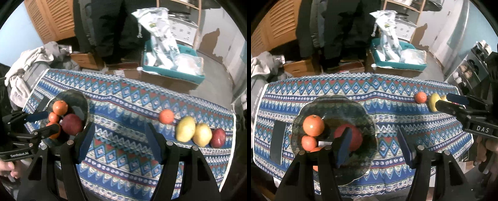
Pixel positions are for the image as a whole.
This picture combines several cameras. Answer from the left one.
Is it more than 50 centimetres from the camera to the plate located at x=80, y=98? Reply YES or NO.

NO

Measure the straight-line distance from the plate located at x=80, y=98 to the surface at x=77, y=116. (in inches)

My estimate is 2.7 inches.

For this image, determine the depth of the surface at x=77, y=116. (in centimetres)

I'd estimate 27.9 centimetres.

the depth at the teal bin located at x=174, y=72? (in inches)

It's roughly 15.1 inches from the lens.

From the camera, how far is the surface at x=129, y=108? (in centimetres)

I'd say 29.9 centimetres.

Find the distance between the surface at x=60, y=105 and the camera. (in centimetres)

Maybe 30.9 centimetres.

